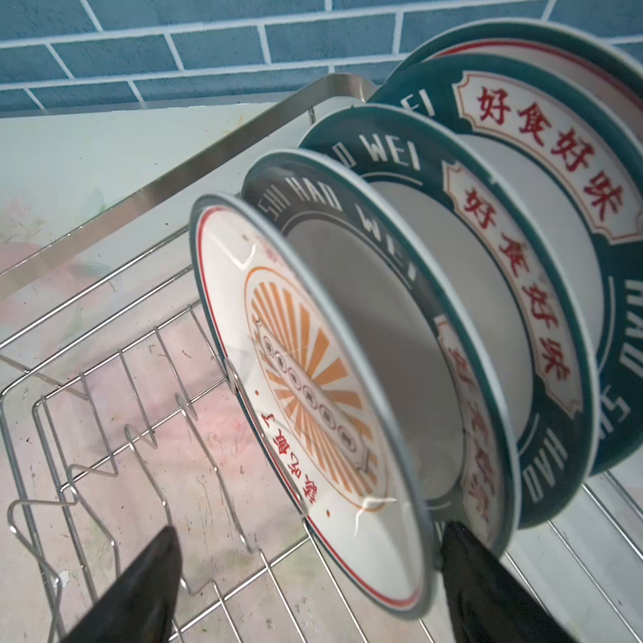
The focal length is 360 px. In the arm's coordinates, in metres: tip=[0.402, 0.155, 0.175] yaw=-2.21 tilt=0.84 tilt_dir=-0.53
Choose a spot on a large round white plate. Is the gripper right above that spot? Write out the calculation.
Large round white plate: at (320, 416)
Where the gripper would land: (328, 513)
Gap right in the image ≈ 0.002 m
Gap up in the image ≈ 0.039 m
Image right, in the arm's axes = (cos(yaw), sin(yaw)) = (cos(-2.21), sin(-2.21)) = (-0.597, -0.803)
Image up, in the arm's axes = (-sin(yaw), cos(yaw)) = (0.803, -0.597)
Move = gap right × image right + gap up × image up = 0.002 × (-0.597, -0.803) + 0.039 × (0.803, -0.597) = (0.030, -0.025) m
New position = tip + move = (0.402, 0.155) + (0.030, -0.025) = (0.432, 0.130) m
Distance to move = √(0.030² + (-0.025)²) = 0.039 m
Lined up (within 0.02 m)? 0.039 ≥ 0.02, so no
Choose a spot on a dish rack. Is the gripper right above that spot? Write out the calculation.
Dish rack: at (56, 436)
Where the gripper would land: (328, 513)
Gap right in the image ≈ -0.211 m
Gap up in the image ≈ 0.048 m
Image right, in the arm's axes = (cos(yaw), sin(yaw)) = (cos(-2.21), sin(-2.21)) = (-0.597, -0.803)
Image up, in the arm's axes = (-sin(yaw), cos(yaw)) = (0.803, -0.597)
Move = gap right × image right + gap up × image up = -0.211 × (-0.597, -0.803) + 0.048 × (0.803, -0.597) = (0.165, 0.141) m
New position = tip + move = (0.402, 0.155) + (0.165, 0.141) = (0.567, 0.296) m
Distance to move = √(0.165² + 0.141²) = 0.217 m
Lined up (within 0.02 m)? 0.217 ≥ 0.02, so no
